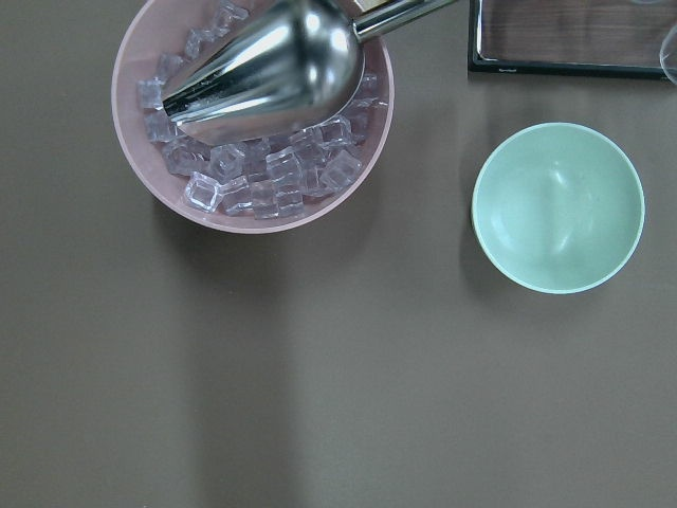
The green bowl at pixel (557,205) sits 43.0cm from the camera.
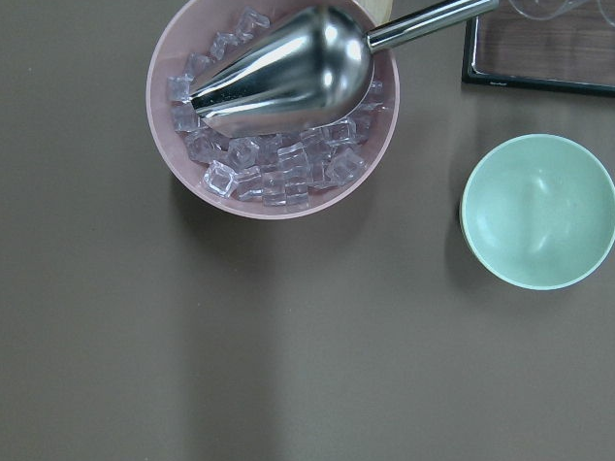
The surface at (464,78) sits 44.1cm from the camera.
